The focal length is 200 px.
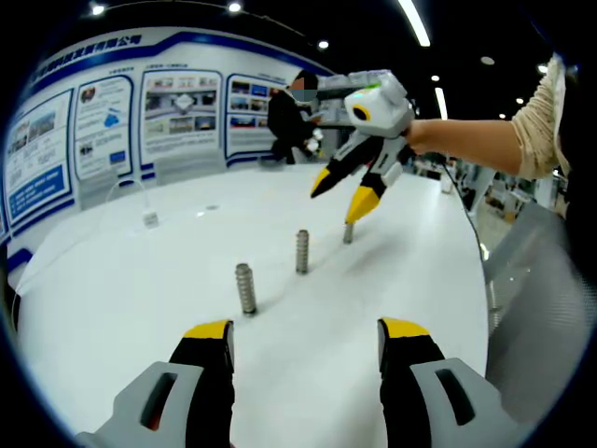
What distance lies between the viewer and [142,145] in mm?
1323

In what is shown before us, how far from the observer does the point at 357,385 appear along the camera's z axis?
0.375ft

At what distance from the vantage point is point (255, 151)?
235.4 cm

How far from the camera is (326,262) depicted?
27.6 centimetres

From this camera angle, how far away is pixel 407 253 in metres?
0.301

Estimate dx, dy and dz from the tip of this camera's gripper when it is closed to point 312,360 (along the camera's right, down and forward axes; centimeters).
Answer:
(0.6, 5.1, 2.3)

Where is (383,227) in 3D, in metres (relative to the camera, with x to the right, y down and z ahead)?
(0.176, -0.004, 0.401)

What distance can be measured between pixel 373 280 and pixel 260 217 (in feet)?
0.898

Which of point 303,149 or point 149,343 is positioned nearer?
point 149,343

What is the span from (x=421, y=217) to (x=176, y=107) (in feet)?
7.321

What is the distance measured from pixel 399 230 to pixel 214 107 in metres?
2.257

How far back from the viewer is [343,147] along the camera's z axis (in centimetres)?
27.9

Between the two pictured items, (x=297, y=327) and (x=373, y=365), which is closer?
(x=373, y=365)

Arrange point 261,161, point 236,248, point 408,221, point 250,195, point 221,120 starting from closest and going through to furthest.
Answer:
point 236,248 → point 408,221 → point 250,195 → point 261,161 → point 221,120

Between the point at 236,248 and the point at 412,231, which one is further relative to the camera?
the point at 412,231

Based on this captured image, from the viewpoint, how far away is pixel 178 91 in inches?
53.86

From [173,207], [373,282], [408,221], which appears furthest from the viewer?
[173,207]

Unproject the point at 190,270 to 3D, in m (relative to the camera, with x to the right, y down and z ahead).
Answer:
(-0.154, 0.057, 0.239)

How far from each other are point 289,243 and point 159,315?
0.739ft

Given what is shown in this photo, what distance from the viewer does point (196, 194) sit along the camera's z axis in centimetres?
60.2

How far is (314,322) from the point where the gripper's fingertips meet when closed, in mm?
72

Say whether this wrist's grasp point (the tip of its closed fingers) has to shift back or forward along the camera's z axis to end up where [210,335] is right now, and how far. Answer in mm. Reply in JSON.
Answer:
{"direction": "back", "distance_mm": 34}

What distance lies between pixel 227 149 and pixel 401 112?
227.3 cm

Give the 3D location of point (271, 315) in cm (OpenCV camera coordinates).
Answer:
(-3.0, 8.8, 18.5)

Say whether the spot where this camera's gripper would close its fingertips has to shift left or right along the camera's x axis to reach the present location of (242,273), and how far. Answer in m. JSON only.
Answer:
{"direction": "left", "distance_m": 0.054}

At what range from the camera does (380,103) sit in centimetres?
18.7

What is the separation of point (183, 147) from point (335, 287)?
214.7 centimetres
